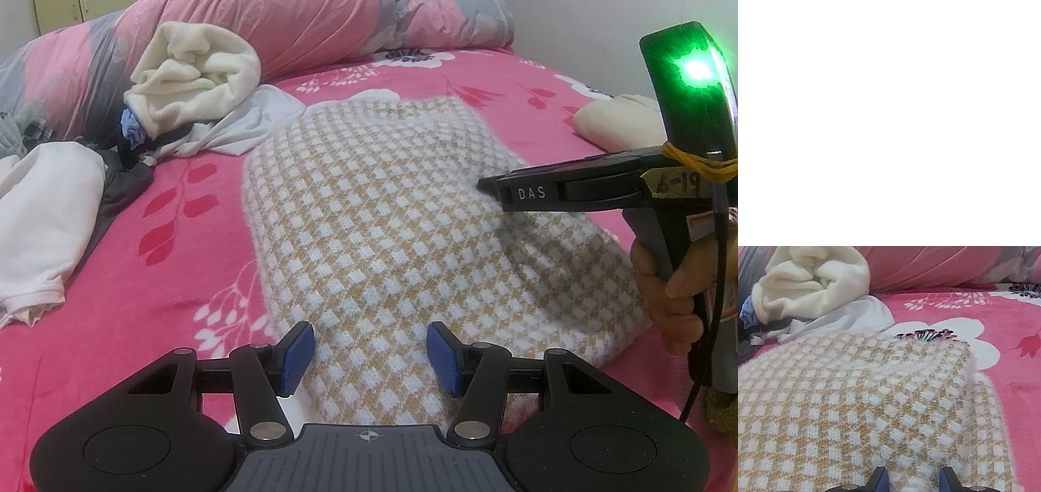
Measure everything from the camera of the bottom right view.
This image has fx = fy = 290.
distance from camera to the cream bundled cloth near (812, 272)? Roughly 55.0 centimeters.
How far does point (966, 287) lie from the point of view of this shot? Roughly 68.9 centimeters.
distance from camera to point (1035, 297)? Roughly 63.1 centimeters.
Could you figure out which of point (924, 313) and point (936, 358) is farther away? Point (924, 313).
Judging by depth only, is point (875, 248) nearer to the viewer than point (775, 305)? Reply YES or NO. NO.
